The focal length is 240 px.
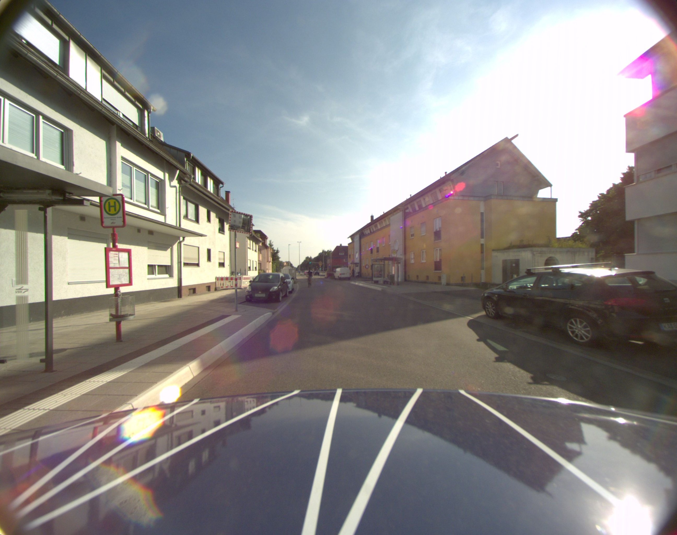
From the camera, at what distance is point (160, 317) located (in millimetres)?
7670

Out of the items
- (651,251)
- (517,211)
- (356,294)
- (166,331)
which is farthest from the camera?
(517,211)

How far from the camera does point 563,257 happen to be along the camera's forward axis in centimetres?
1719

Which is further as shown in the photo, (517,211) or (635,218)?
(517,211)

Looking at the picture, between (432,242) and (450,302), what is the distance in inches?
505

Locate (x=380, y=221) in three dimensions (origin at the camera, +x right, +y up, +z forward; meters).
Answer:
(6.59, 7.74, 38.18)

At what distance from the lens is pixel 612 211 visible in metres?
21.9

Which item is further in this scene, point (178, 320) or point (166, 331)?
point (178, 320)

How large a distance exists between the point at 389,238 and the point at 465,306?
24405 millimetres

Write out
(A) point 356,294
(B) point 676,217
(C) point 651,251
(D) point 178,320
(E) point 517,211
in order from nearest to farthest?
(D) point 178,320 → (B) point 676,217 → (C) point 651,251 → (A) point 356,294 → (E) point 517,211

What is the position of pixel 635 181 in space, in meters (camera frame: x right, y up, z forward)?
(11.59, 3.48, 9.33)

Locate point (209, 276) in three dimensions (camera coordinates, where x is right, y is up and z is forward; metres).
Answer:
(-9.16, -0.44, 16.71)

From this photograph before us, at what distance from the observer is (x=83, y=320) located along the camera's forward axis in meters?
7.12

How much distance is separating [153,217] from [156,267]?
7.34 feet

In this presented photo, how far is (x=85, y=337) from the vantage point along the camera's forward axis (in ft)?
17.6

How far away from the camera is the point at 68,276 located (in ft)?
22.9

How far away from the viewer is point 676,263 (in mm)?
8025

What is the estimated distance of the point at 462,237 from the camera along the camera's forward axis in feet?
67.0

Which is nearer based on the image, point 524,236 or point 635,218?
point 635,218

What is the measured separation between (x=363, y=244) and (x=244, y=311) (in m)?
38.0

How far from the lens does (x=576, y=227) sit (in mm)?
28442

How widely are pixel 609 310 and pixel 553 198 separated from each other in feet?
78.0

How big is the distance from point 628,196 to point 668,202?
1.37m
